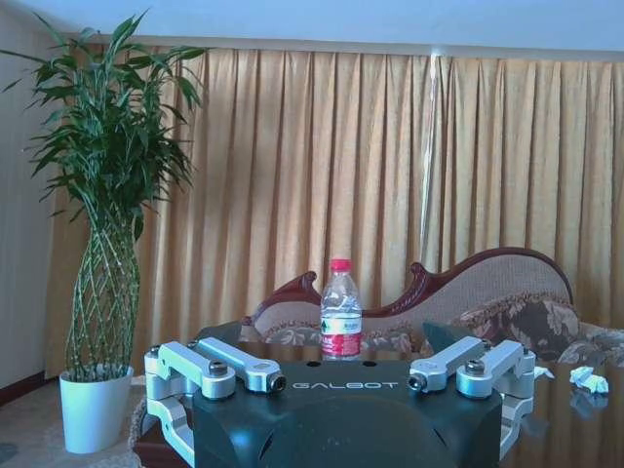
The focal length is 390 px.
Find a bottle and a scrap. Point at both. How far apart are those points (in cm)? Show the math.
Bottle: pixel (339, 312), depth ~ 59.3 cm
Scrap: pixel (587, 378), depth ~ 66.3 cm
Offset in the image plane ~ 45.4 cm
Depth offset = 66.3 - 59.3 = 7.0 cm
Straight-line distance = sqrt(offset in the image plane**2 + depth offset**2) = sqrt(45.4**2 + 7.0**2) = 45.9 cm
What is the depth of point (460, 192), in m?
2.57
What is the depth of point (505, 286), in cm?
192.6
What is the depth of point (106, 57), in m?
1.84
